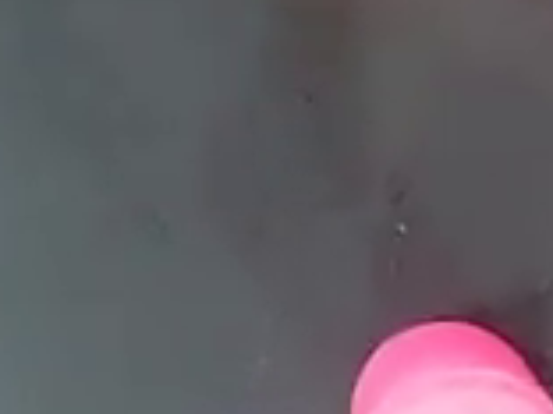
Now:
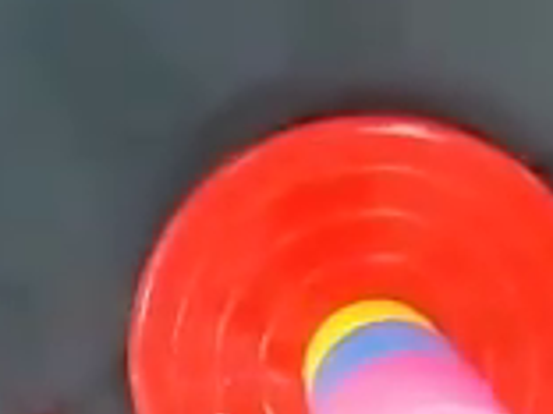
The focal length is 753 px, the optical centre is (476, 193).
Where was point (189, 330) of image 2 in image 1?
out of view
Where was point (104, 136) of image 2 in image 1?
out of view
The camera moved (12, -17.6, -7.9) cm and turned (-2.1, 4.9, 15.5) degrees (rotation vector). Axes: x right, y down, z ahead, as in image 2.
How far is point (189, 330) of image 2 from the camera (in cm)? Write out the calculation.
In image 1: out of view, so can't triangulate
Estimated depth ≈ 23.1 cm
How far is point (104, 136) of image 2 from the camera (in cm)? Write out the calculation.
In image 1: out of view, so can't triangulate
Estimated depth ≈ 25.1 cm
